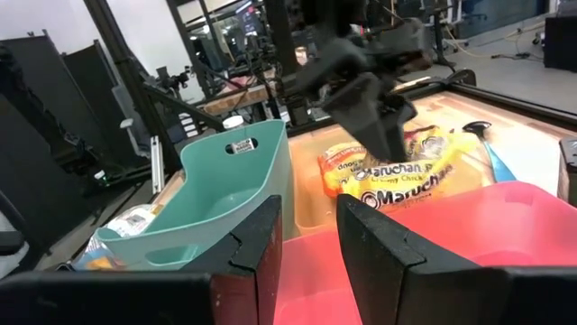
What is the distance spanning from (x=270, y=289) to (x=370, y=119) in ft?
0.769

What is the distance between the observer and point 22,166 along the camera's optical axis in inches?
97.34

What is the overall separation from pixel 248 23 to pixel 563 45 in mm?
3173

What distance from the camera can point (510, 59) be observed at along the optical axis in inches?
136.87

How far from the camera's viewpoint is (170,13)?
3.228 meters

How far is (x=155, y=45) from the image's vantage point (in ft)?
11.027

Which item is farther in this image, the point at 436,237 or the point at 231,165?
the point at 231,165

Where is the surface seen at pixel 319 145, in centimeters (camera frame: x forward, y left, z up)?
(65.6, -7.0, 3.8)

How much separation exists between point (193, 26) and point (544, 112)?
3.511 meters

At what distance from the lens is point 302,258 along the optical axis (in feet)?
0.912

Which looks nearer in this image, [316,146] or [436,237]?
[436,237]

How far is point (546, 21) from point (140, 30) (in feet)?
14.132

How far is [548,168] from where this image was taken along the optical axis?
36.1 centimetres

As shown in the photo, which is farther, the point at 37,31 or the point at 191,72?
the point at 37,31

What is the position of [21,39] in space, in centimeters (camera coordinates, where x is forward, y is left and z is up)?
(262.2, 240.9, 111.6)

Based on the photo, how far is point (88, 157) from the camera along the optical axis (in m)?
0.792

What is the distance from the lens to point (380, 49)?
31.5 centimetres

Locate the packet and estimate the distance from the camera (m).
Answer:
(407,176), 0.272 m
